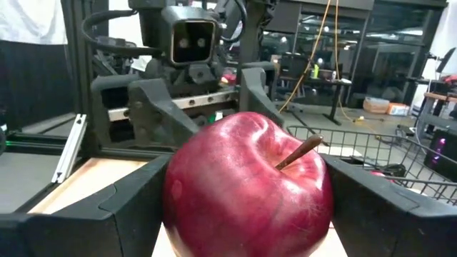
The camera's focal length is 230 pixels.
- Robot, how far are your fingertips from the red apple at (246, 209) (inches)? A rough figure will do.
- 2 in
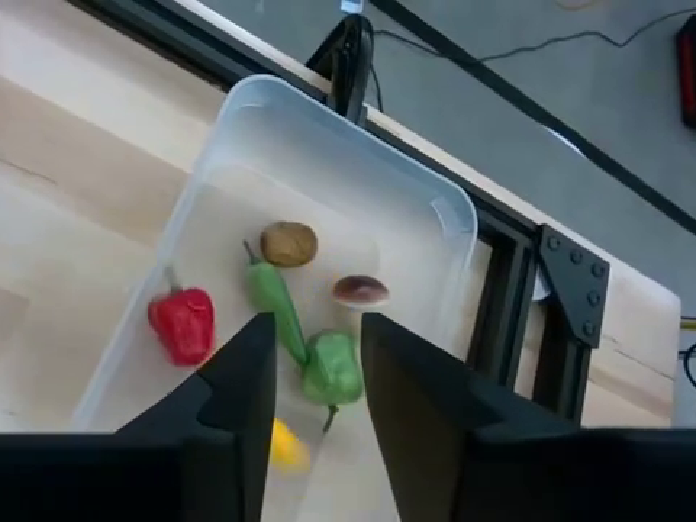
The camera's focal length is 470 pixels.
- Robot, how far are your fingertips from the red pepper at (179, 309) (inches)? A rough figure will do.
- 4 in
